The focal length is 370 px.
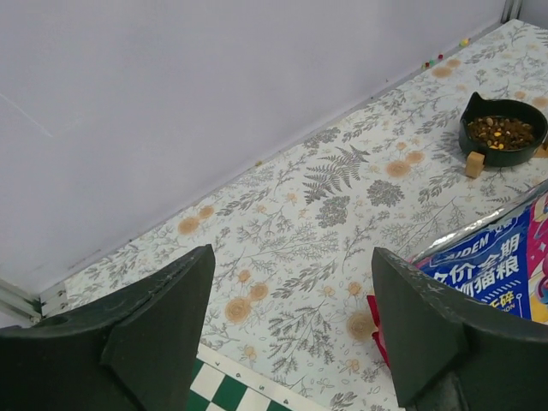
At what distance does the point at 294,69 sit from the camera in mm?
659

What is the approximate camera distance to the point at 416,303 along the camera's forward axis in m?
0.092

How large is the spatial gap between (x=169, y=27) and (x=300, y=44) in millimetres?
226

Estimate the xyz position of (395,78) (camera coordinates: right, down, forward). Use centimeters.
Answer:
(26.7, -27.9, 79.4)

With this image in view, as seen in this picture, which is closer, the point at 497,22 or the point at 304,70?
the point at 304,70

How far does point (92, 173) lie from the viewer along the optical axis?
23.42 inches

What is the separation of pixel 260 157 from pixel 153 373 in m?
0.671

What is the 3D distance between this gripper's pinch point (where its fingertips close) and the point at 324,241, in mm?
444

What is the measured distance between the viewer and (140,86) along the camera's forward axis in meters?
0.549

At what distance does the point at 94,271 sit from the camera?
0.673 m

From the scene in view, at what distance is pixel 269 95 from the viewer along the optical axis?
667 mm

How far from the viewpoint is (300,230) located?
24.02 inches

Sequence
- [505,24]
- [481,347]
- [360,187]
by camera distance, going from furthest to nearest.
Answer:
[505,24] > [360,187] > [481,347]

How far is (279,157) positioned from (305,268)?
0.255 metres

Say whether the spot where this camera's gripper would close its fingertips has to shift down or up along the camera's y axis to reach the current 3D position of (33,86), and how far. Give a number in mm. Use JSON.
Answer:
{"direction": "up", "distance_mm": 173}

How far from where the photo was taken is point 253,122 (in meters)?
0.688

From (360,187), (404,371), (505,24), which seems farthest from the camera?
(505,24)

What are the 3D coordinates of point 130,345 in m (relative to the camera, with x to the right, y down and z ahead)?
(-0.030, 0.029, 0.077)

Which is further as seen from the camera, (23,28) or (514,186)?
(514,186)

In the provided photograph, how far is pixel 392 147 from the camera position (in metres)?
0.670

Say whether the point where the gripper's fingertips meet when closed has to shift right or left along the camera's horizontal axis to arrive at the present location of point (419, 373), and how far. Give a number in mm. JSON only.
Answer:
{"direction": "right", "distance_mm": 29}

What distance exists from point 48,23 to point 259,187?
0.388m

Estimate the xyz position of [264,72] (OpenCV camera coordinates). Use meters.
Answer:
(-0.016, -0.228, 0.633)

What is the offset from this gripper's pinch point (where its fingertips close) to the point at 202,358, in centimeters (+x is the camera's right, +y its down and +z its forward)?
(-10.6, 19.3, 36.9)

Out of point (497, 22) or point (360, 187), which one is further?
point (497, 22)

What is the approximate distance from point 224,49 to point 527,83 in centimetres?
57.8

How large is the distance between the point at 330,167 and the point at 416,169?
0.498ft
